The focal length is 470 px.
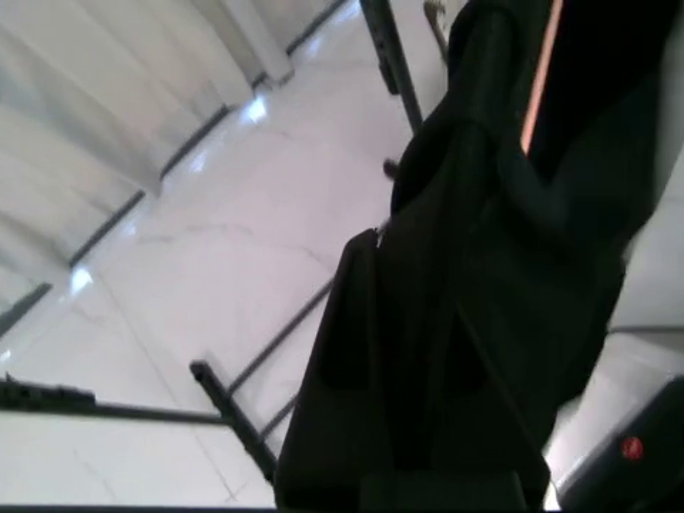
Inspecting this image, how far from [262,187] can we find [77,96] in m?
0.535

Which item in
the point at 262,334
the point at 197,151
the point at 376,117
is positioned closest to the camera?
the point at 262,334

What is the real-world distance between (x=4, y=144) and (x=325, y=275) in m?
0.885

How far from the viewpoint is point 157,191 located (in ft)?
4.784

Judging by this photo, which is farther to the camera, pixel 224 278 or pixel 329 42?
pixel 329 42

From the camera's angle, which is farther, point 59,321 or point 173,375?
point 59,321

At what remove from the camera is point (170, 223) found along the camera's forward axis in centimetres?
141.6

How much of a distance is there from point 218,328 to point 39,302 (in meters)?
0.670

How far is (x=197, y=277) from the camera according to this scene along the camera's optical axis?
1.310 meters

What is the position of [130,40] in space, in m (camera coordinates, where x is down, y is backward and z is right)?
(-0.567, -1.212, -0.554)

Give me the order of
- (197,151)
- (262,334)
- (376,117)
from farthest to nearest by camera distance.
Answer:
(197,151)
(376,117)
(262,334)

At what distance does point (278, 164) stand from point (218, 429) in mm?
742

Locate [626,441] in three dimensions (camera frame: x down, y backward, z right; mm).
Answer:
(260, -645, 401)

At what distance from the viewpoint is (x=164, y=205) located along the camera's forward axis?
4.756ft

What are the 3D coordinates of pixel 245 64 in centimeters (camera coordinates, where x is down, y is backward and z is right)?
(-58.1, -140.6, -29.0)

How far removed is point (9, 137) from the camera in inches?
46.12

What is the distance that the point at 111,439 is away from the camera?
119.9 cm

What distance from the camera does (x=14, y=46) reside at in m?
1.061

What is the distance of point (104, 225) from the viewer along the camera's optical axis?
146.1cm

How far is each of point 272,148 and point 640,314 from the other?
1.035 metres

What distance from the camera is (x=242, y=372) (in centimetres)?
115.1

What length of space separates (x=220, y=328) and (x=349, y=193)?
0.499 m

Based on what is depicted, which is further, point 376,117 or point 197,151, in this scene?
point 197,151
